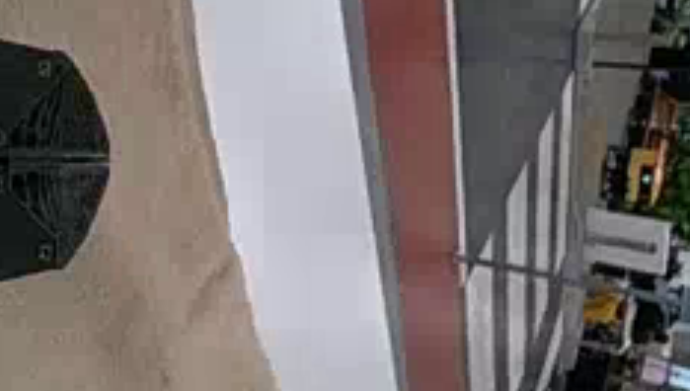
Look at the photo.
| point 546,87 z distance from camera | 5.37 metres. |
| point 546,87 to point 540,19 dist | 0.69 metres. |
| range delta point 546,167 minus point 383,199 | 3.08 metres. |
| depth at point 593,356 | 9.08 metres. |
